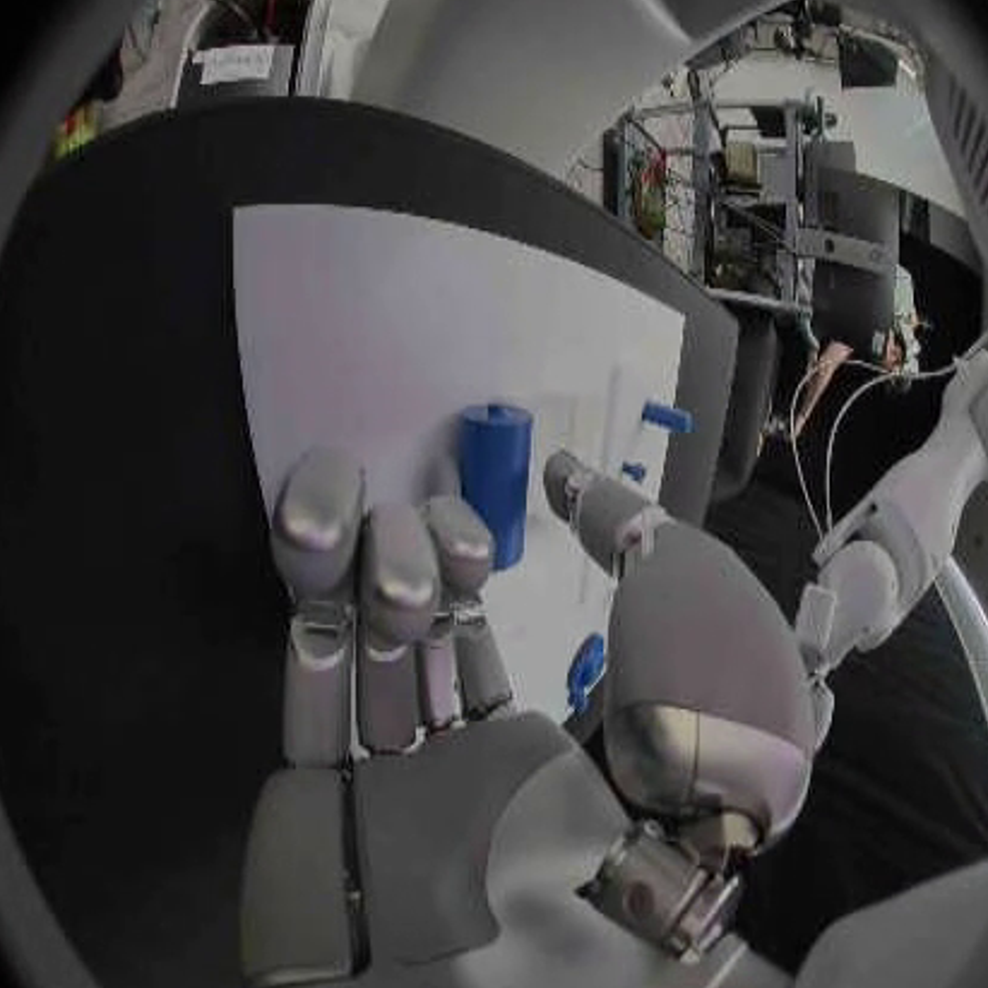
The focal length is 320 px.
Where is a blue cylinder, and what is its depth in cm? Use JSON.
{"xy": [496, 438], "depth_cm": 13.0}
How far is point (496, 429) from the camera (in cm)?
12.9
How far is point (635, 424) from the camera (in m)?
0.262
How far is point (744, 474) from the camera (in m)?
1.304
